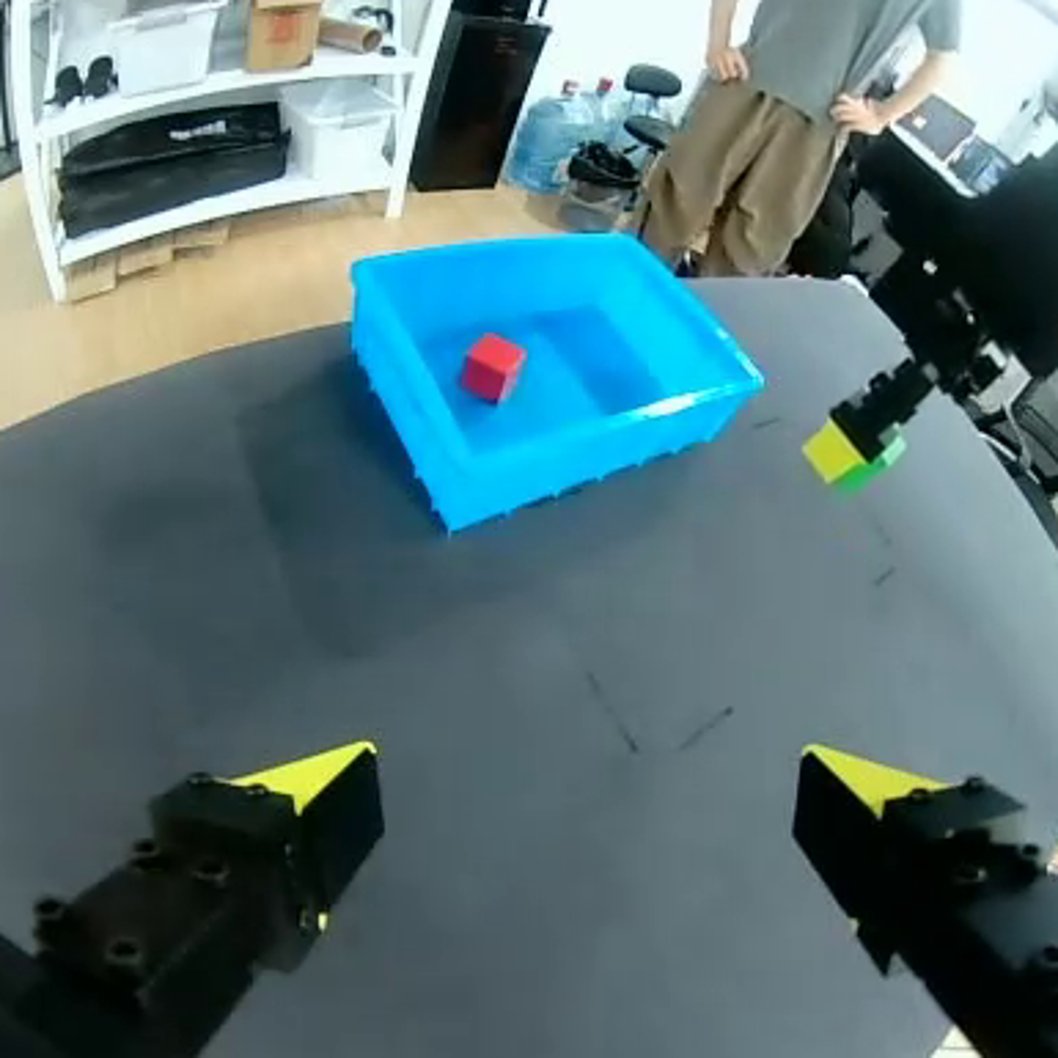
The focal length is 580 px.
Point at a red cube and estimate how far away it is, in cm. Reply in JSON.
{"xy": [493, 366], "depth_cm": 33.9}
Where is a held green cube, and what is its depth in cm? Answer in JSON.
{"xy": [850, 476], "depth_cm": 24.2}
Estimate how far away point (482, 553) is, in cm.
31.4
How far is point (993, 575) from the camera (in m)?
0.49
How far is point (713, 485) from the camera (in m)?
0.40
